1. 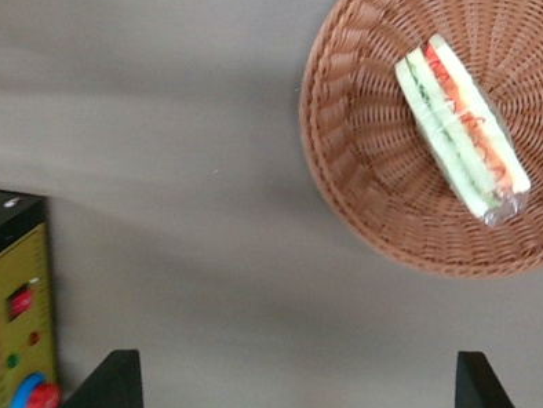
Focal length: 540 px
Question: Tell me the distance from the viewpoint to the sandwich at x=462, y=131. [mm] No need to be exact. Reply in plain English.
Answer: Approximately 381 millimeters.

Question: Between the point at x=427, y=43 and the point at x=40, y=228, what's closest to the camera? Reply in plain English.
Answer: The point at x=427, y=43 is nearer.

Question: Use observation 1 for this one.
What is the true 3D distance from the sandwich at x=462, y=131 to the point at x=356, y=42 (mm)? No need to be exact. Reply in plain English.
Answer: 120 millimeters or so.

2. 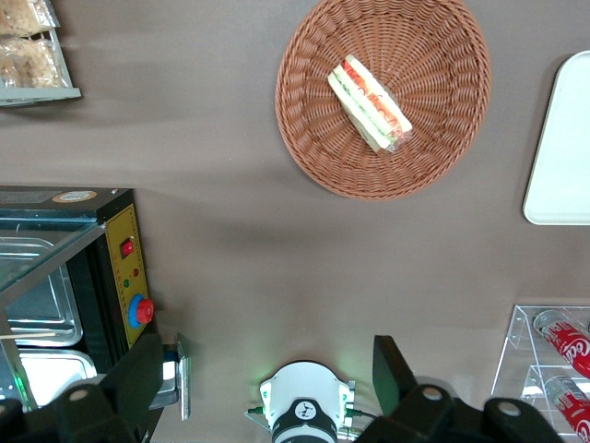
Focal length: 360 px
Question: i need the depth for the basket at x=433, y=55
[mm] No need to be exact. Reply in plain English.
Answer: 509 millimeters from the camera.

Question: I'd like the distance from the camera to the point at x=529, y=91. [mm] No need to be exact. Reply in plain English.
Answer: About 535 millimeters from the camera.

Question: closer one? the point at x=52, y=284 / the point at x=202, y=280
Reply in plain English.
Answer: The point at x=52, y=284 sits closer.

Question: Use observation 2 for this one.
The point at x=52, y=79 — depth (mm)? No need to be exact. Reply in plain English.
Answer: Its depth is about 504 millimeters.

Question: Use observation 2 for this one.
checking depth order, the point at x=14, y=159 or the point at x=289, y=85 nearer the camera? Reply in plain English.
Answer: The point at x=289, y=85 is closer.

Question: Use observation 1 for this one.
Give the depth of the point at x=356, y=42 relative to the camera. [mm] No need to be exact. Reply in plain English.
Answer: About 434 millimeters from the camera.

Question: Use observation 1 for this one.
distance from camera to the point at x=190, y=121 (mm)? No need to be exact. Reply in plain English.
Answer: 513 millimeters, roughly.

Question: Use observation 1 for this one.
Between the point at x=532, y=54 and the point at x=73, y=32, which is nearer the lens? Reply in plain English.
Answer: The point at x=532, y=54, it seems.

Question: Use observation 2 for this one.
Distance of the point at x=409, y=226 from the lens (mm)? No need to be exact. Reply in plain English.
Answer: The depth is 621 millimeters.

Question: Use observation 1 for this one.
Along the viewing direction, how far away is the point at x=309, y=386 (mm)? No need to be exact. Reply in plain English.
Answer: The camera is 606 millimeters from the point at x=309, y=386.

